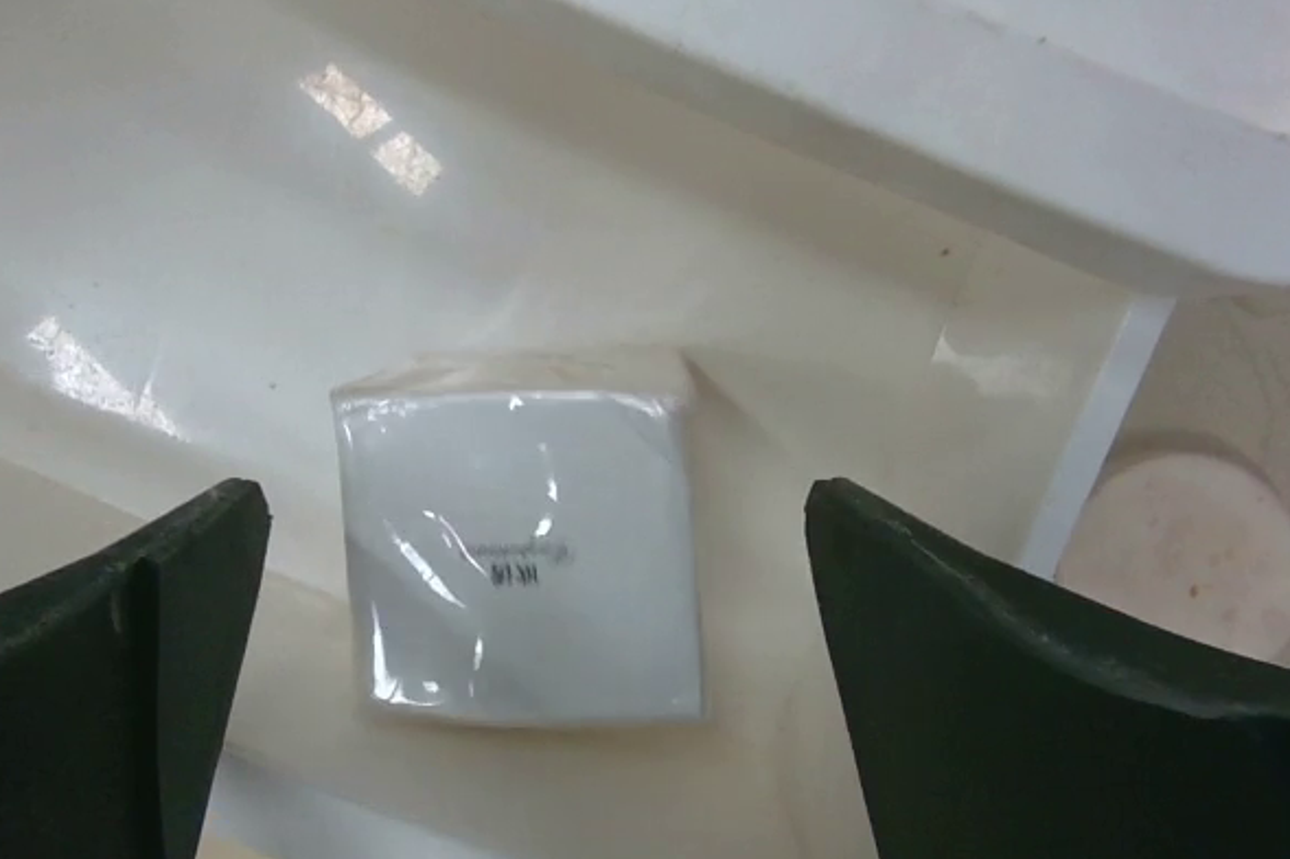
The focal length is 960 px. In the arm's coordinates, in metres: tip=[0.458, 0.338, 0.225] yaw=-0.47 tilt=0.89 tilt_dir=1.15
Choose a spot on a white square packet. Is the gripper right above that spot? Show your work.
White square packet: pixel (520, 581)
Going straight down, the gripper lands at: (536, 493)
Gap right in the picture ~ -0.003 m
Gap up in the picture ~ -0.015 m
Picture right, in the arm's axes = (cos(yaw), sin(yaw)) = (cos(-0.47), sin(-0.47)) = (0.892, -0.453)
Picture up, in the arm's axes = (-sin(yaw), cos(yaw)) = (0.453, 0.892)
Move = gap right * picture right + gap up * picture up = -0.003 * (0.892, -0.453) + (-0.015) * (0.453, 0.892) = (-0.009, -0.012) m
Goal = tip + move = (0.458, 0.338) + (-0.009, -0.012) = (0.449, 0.326) m
Distance to move = sqrt((-0.009)**2 + (-0.012)**2) = 0.015 m
Lined up (within 0.02 m)? 0.015 < 0.02, so yes
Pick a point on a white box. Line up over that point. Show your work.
White box: pixel (82, 185)
Going straight down, the gripper lands at: (536, 493)
Gap right in the picture ~ -0.101 m
Gap up in the picture ~ 0.059 m
Picture right, in the arm's axes = (cos(yaw), sin(yaw)) = (cos(-0.47), sin(-0.47)) = (0.892, -0.453)
Picture up, in the arm's axes = (-sin(yaw), cos(yaw)) = (0.453, 0.892)
Move = gap right * picture right + gap up * picture up = -0.101 * (0.892, -0.453) + 0.059 * (0.453, 0.892) = (-0.063, 0.098) m
Goal = tip + move = (0.458, 0.338) + (-0.063, 0.098) = (0.395, 0.436) m
Distance to move = sqrt((-0.063)**2 + 0.098**2) = 0.117 m
Lined up to begin with (within 0.02 m)? 0.117 >= 0.02, so no
